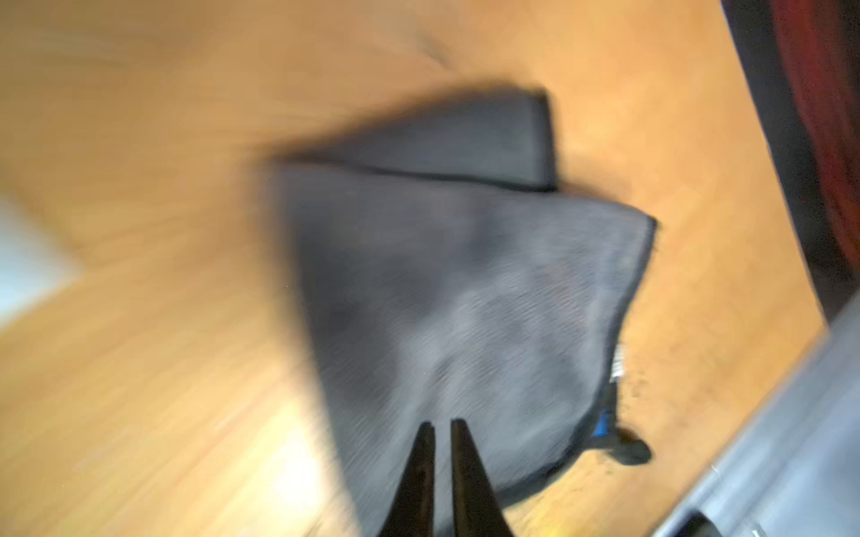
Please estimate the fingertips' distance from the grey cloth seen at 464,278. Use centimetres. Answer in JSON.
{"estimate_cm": 6.2}
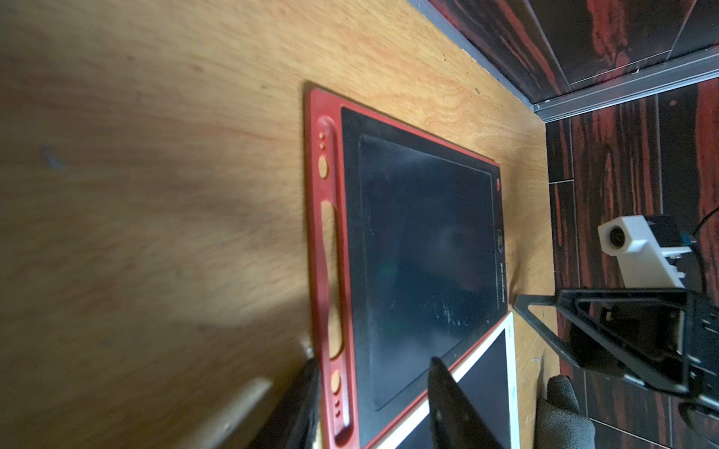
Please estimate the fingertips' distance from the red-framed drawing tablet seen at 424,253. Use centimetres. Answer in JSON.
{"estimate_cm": 7.2}
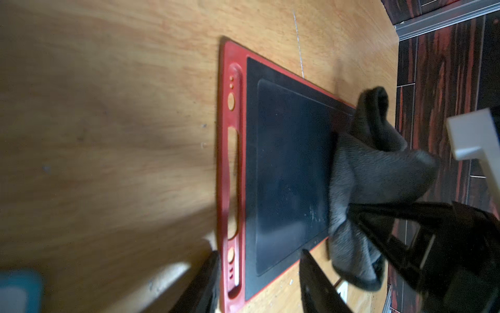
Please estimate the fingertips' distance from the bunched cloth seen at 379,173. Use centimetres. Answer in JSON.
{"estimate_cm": 12.8}
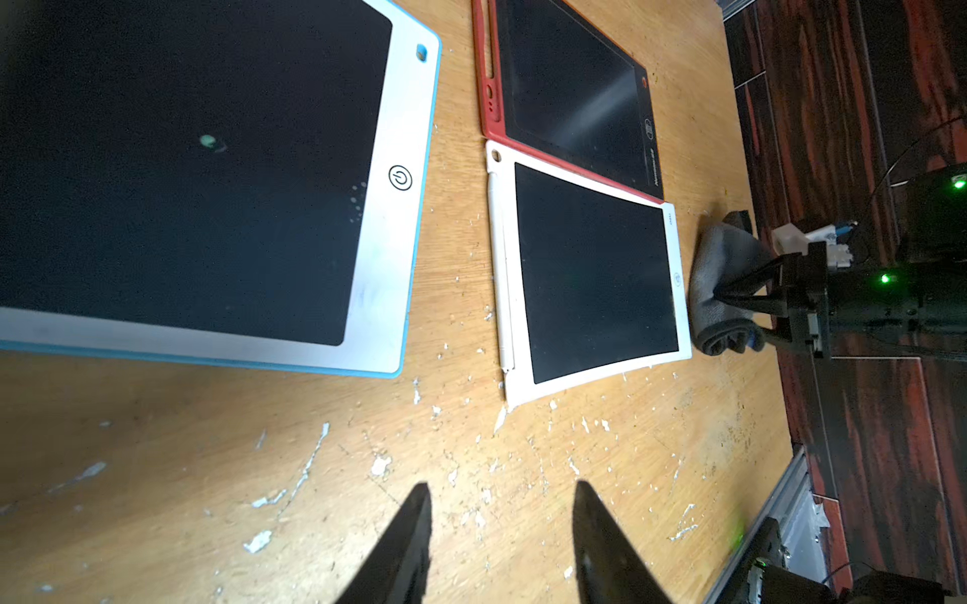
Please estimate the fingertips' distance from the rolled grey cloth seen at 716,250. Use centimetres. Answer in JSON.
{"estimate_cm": 41.1}
